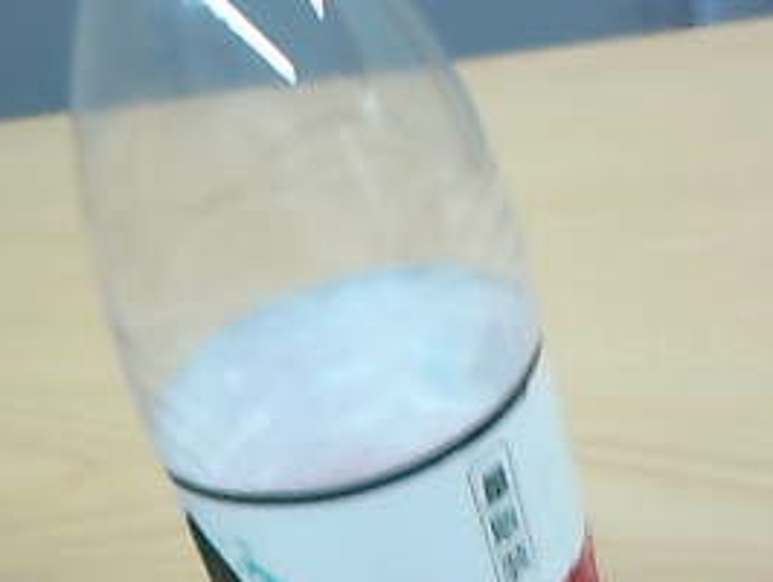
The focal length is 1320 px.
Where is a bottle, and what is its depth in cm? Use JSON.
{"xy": [303, 234], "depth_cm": 17.0}
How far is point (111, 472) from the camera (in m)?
0.463
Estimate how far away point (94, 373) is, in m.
0.536
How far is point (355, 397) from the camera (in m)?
0.180
